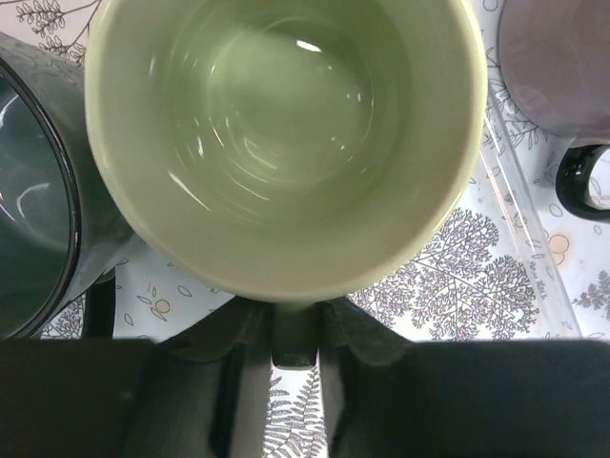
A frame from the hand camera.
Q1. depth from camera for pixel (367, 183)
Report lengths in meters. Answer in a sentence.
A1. I'd say 0.126 m.

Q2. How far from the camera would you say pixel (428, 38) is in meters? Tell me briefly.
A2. About 0.097 m.

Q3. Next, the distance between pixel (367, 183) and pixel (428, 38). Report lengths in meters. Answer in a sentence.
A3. They're about 0.046 m apart.

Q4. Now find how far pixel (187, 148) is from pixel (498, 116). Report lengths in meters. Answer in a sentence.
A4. It comes to 0.140 m.

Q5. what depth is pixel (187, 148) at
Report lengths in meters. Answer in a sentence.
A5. The camera is 0.125 m from pixel (187, 148).

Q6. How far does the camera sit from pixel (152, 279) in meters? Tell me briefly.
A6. Around 0.185 m.

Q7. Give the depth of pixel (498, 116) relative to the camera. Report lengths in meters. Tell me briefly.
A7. Estimated at 0.171 m.

